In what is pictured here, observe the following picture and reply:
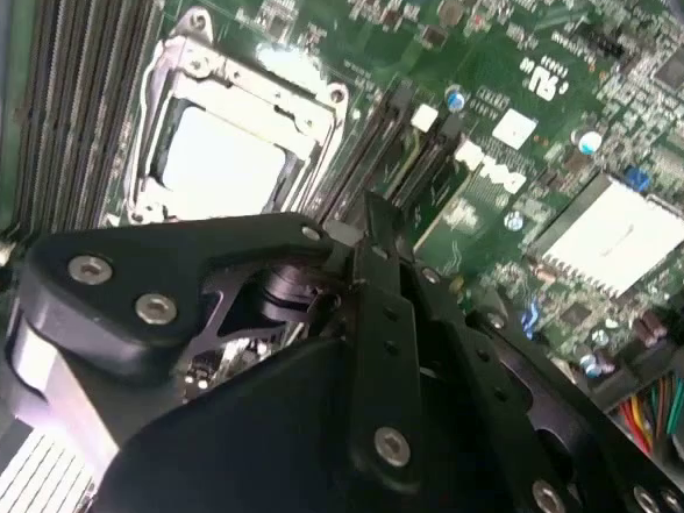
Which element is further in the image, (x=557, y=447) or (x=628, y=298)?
(x=628, y=298)

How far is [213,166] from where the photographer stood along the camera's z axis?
200mm

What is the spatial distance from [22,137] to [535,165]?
22.3 centimetres

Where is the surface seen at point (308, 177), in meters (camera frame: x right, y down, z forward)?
(-0.015, -0.035, 0.205)

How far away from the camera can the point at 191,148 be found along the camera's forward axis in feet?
0.643

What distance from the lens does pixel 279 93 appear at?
182 mm

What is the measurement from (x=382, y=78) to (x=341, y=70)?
1.6cm

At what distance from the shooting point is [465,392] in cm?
8.5

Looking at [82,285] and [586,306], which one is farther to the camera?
[586,306]

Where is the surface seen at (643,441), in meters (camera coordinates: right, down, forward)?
(0.151, 0.093, 0.230)

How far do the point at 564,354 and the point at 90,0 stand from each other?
10.88 inches

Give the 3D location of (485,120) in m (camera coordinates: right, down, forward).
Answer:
(0.059, -0.056, 0.188)

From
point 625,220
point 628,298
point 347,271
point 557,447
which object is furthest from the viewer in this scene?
point 628,298

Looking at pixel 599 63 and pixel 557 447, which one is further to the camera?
pixel 599 63

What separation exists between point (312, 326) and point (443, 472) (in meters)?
0.049

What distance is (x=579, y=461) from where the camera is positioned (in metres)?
0.091

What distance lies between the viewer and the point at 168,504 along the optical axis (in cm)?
5.1

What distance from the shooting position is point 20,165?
215 mm

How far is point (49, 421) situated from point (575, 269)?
21.8 cm

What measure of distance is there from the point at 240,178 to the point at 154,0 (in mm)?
75

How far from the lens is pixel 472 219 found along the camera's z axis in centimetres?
21.4

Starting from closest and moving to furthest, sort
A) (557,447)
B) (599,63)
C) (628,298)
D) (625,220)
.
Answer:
(557,447)
(599,63)
(625,220)
(628,298)

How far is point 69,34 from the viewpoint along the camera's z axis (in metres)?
0.178
